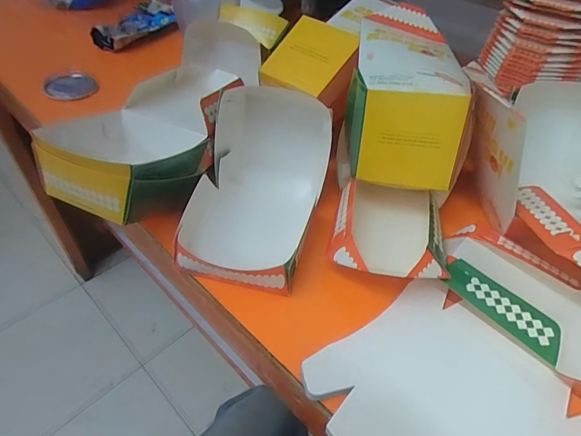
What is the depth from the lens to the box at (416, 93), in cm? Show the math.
Edges: (410, 25), (411, 189)
True size parallel to the image plane ≈ 17.2 cm
Apparent size = √((411 − 410)² + (189 − 25)²) = 164 px
Focal length ≈ 380 px
Distance from the camera = focal length × true size / apparent size = 380 × 17.2 / 164 = 39.9 cm
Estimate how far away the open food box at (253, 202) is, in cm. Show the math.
Edges: (289, 89), (227, 280)
True size parallel to the image plane ≈ 19.7 cm
Apparent size = √((289 − 227)² + (280 − 89)²) = 201 px
Distance from the camera = focal length × true size / apparent size = 380 × 19.7 / 201 = 37.2 cm
